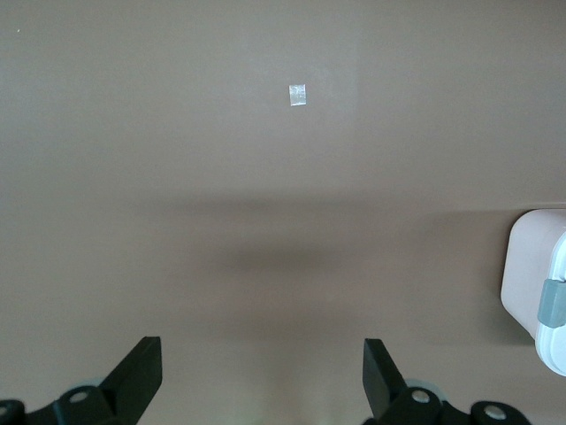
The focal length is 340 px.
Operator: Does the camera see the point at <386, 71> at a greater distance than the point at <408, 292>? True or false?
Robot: false
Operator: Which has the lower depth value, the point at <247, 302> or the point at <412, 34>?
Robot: point at <412, 34>
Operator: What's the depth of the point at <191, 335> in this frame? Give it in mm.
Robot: 627
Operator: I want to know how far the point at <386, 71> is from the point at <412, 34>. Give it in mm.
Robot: 61
